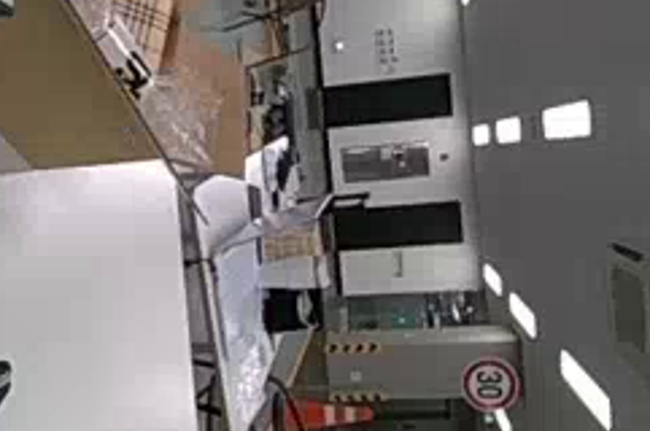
the round red-rimmed sign z-depth - 4.81 m
width of the round red-rimmed sign in scene - 0.44 m
